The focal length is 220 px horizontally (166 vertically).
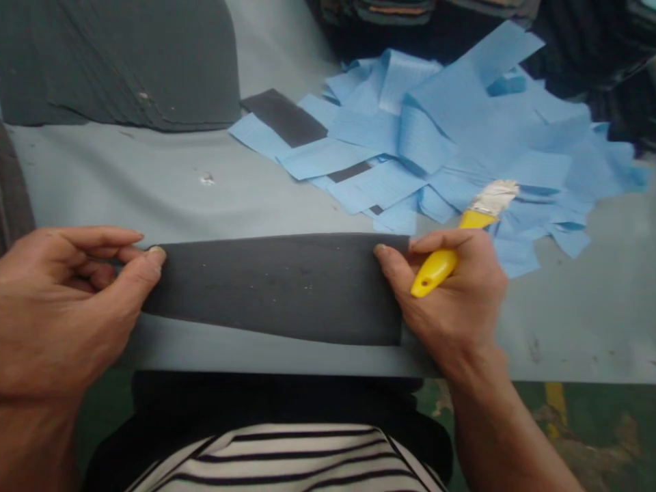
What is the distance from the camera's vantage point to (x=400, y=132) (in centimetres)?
24.7

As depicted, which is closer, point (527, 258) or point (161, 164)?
point (161, 164)

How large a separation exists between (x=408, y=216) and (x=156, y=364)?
290mm

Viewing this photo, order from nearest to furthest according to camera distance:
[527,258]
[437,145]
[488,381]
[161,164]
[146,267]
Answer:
1. [146,267]
2. [488,381]
3. [161,164]
4. [437,145]
5. [527,258]

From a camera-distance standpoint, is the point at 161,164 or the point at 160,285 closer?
the point at 160,285

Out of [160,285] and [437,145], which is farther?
[437,145]

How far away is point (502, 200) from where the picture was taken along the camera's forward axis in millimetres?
202

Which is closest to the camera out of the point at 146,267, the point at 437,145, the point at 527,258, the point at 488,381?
the point at 146,267

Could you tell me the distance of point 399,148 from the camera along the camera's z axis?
24.4 cm

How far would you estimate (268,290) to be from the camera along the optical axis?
0.183 meters

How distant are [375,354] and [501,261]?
0.191m

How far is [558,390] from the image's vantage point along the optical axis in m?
1.276

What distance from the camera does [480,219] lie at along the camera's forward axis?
7.66 inches

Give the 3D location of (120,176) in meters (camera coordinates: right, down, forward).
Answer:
(-0.185, -0.083, 0.176)

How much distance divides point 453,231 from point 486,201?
0.217 ft

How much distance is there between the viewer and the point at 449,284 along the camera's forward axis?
0.561 feet

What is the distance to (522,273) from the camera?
266mm

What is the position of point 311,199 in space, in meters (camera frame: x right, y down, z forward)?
(-0.018, -0.062, 0.218)

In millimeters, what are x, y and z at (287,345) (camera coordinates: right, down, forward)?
(-34, 112, 178)

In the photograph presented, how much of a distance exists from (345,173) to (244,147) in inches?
4.21

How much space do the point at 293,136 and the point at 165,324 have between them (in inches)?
10.27

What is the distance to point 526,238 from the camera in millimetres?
268

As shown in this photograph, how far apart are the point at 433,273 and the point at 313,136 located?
0.210 meters
